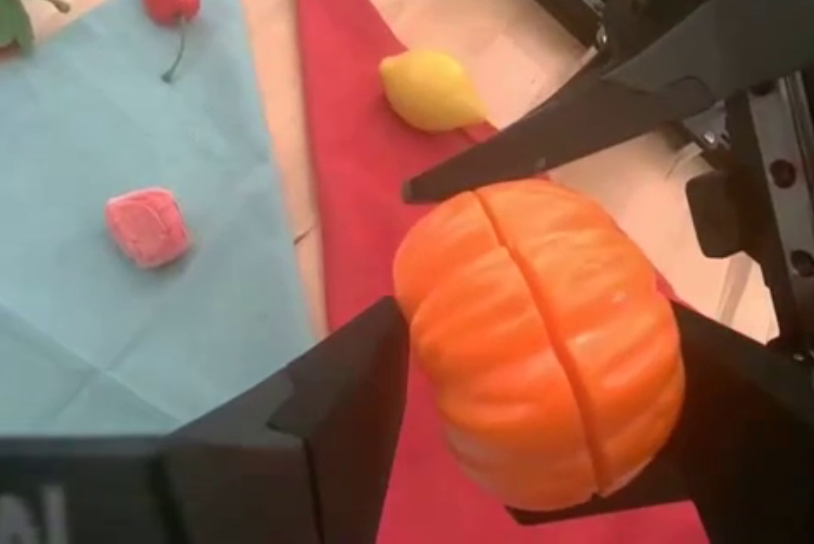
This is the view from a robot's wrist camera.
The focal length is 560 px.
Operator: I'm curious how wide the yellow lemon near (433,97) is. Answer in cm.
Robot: 4.5
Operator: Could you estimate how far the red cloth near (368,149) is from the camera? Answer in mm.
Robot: 296
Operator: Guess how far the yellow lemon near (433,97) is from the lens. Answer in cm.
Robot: 29.8
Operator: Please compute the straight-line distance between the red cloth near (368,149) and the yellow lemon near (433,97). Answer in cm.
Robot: 4.4
